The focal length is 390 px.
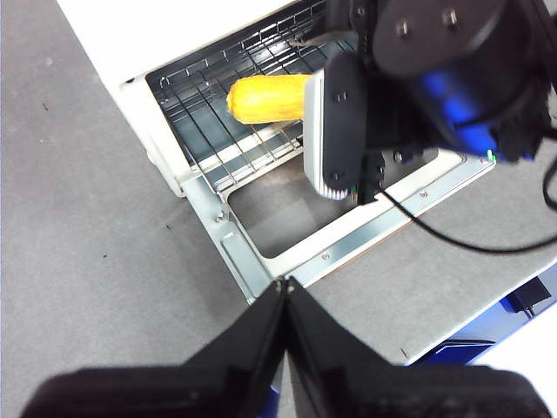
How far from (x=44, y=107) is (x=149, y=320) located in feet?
1.094

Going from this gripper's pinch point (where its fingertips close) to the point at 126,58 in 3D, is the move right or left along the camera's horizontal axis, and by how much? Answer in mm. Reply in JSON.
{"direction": "left", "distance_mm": 111}

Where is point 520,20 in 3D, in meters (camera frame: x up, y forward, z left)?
(0.077, 0.160, -0.095)

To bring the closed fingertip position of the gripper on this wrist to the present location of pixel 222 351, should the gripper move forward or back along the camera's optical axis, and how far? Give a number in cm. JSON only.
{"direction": "back", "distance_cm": 4.0}

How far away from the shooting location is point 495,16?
15.3 cm

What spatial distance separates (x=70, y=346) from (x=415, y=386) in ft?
1.404

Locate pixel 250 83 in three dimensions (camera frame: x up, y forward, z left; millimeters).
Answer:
(116, 363, 32)

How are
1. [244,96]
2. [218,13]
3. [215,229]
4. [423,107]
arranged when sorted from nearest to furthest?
[423,107], [218,13], [244,96], [215,229]

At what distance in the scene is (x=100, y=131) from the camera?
0.507 metres

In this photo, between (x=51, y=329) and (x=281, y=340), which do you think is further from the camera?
(x=51, y=329)

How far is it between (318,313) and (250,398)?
3.3 centimetres

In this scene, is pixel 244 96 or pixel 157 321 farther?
pixel 157 321

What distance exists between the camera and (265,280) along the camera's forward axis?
36.3 centimetres

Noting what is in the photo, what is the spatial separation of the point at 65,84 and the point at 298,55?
0.327 metres

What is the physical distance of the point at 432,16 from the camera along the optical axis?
16.9 centimetres

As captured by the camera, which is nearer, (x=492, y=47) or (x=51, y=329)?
(x=492, y=47)

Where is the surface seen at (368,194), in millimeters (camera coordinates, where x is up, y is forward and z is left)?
(9, 246, -52)

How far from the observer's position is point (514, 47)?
164 millimetres

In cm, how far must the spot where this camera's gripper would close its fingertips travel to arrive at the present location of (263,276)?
24.4

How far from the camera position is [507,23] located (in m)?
0.157

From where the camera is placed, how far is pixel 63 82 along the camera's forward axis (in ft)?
1.790

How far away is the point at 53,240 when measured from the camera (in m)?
0.445

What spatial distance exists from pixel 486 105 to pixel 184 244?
0.337m

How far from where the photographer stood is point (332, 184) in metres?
0.222

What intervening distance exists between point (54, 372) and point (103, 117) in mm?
307

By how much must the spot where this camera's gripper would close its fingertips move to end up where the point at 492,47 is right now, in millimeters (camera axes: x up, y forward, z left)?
(95, 36, -82)

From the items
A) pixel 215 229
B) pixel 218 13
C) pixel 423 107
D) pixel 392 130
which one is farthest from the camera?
pixel 215 229
